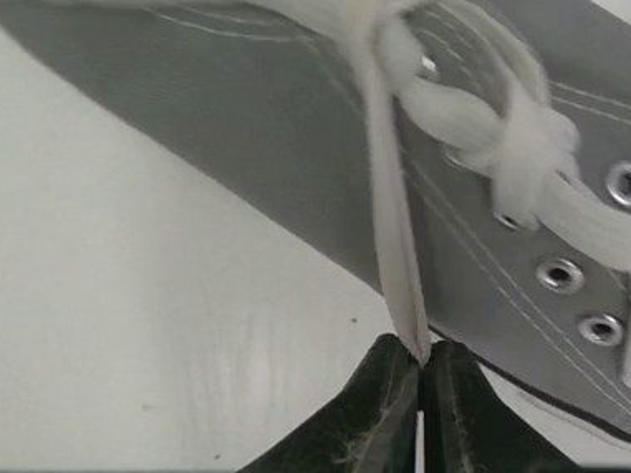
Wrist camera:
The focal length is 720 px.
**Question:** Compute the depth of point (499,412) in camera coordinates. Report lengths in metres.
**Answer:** The z-distance from the camera to point (499,412) is 0.096m.

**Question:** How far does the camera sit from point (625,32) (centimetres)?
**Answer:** The distance from the camera to point (625,32) is 12.3cm.

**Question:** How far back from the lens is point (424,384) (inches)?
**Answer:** The estimated depth of point (424,384) from the camera is 4.6in.

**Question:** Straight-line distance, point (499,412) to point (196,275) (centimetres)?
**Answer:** Taking depth into account, point (499,412) and point (196,275) are 11.4cm apart.

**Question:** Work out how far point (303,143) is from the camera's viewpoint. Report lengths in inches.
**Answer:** Measured from the camera, point (303,143) is 5.2in away.

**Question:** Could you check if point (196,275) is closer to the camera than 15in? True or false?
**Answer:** True.

